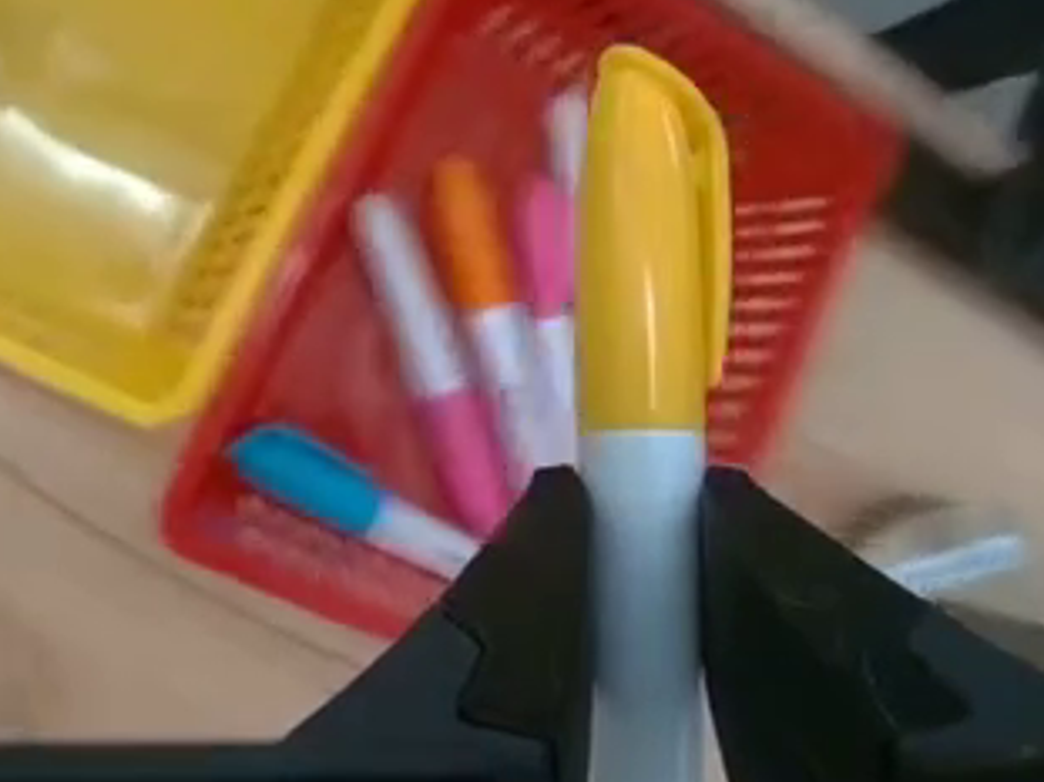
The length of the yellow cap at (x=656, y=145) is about 3.7 centimeters.
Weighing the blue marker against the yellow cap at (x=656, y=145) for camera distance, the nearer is the yellow cap.
